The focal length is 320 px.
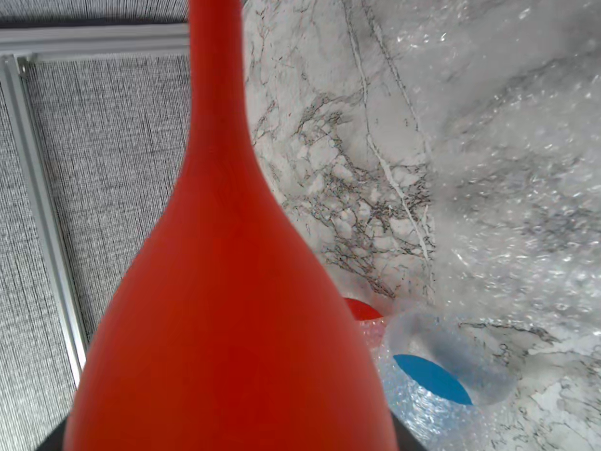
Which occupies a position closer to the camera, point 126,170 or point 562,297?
point 562,297

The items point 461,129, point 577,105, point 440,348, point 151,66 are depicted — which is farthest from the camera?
point 151,66

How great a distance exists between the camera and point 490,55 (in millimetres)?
259

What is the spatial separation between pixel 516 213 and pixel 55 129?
0.667 m

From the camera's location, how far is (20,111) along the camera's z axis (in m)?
0.471

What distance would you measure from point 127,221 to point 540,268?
24.07 inches

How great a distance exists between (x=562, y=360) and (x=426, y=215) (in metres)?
0.130

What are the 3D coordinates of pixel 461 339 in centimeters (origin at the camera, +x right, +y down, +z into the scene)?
(13.7, 9.4, 32.4)

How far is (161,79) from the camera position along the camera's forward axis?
2.010 ft

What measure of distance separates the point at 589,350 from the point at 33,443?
0.824 meters

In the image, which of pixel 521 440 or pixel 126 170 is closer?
pixel 521 440

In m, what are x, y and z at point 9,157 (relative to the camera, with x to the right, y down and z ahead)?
(-0.510, -0.112, 0.476)

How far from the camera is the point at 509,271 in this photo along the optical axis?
27.9cm

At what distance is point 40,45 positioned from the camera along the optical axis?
464mm

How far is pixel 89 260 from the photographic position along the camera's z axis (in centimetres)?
56.4

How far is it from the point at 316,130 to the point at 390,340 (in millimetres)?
253

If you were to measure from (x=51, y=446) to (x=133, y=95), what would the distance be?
66.0 centimetres

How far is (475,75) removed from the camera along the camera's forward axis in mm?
269

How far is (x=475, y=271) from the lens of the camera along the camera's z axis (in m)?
0.301

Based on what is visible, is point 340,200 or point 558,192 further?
point 340,200

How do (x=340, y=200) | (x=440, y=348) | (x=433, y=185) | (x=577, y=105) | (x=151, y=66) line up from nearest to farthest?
1. (x=577, y=105)
2. (x=433, y=185)
3. (x=440, y=348)
4. (x=340, y=200)
5. (x=151, y=66)

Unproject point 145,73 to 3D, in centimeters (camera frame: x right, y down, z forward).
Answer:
(-31.0, -28.4, 59.5)

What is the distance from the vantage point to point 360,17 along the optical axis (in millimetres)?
343
